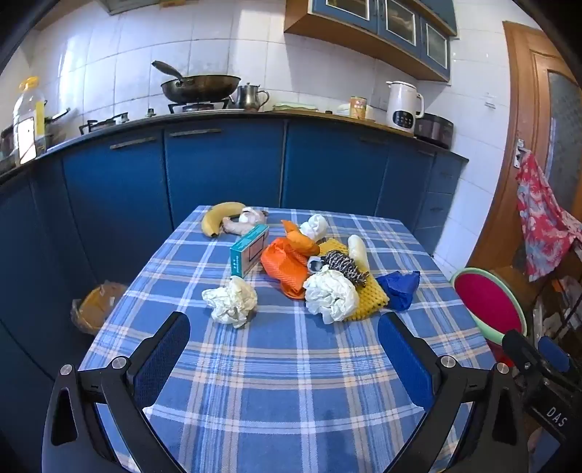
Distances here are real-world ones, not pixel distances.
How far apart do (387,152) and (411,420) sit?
0.940 metres

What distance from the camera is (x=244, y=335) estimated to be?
24.2 centimetres

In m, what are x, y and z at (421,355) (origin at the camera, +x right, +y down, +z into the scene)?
(0.053, 0.042, 0.068)

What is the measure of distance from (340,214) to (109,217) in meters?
0.723

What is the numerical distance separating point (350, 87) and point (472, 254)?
1.317 m

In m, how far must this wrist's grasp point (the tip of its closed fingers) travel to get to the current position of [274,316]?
0.151

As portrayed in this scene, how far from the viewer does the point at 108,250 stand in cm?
61.5

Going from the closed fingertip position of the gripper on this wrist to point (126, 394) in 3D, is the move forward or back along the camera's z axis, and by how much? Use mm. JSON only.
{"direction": "back", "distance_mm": 85}

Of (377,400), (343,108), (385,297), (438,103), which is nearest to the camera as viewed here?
(377,400)

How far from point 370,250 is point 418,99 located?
1.083 meters

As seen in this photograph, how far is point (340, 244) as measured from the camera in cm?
40.5

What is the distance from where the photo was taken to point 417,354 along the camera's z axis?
69mm

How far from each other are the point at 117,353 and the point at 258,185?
0.637m

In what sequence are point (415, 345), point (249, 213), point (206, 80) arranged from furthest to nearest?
1. point (206, 80)
2. point (249, 213)
3. point (415, 345)

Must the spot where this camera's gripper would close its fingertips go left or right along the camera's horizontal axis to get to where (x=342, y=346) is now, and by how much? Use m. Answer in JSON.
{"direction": "right", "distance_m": 0.066}

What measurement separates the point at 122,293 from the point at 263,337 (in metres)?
0.680

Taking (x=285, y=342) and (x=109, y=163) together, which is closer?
(x=285, y=342)

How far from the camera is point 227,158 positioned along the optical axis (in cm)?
63.4

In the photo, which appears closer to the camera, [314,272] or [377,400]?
[377,400]

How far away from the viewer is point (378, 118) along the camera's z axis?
124.6 centimetres

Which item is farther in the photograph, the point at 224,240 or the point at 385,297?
the point at 224,240

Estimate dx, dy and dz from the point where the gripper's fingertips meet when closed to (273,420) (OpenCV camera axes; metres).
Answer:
(-0.011, 0.121, 0.029)

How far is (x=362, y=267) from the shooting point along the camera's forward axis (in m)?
0.327

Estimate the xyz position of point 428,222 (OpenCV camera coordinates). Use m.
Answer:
(0.891, -0.163, 1.196)

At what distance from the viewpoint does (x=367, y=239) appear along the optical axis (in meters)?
0.455

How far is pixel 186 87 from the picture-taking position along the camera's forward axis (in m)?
0.576

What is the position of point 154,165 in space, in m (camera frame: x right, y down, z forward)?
(-0.393, -0.248, 0.556)
